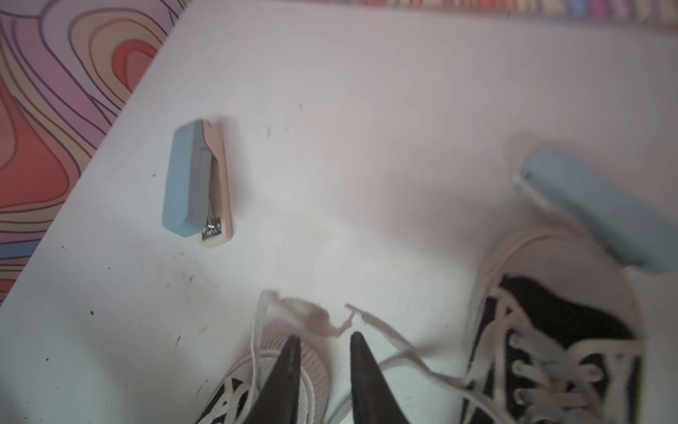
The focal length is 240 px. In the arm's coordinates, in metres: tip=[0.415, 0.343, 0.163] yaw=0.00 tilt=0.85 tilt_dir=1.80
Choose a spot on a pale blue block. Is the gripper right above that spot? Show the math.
Pale blue block: at (594, 212)
Going straight down, the gripper lands at: (367, 324)
Error right in the image ≈ 0.171 m
Error up in the image ≈ 0.075 m
Image right, in the arm's axes = (cos(yaw), sin(yaw)) = (cos(0.00), sin(0.00)) = (1.000, 0.000)
Image up, in the arm's axes = (-sin(yaw), cos(yaw)) = (0.000, 1.000)
Move = error right · image right + error up · image up = 0.171 · (1.000, 0.000) + 0.075 · (0.000, 1.000) = (0.171, 0.075) m
Goal = tip + move = (0.415, 0.343) + (0.171, 0.075) = (0.586, 0.418) m
Length of the move = √(0.171² + 0.075²) = 0.187 m
Lined up (within 0.02 m)? 0.187 ≥ 0.02, so no
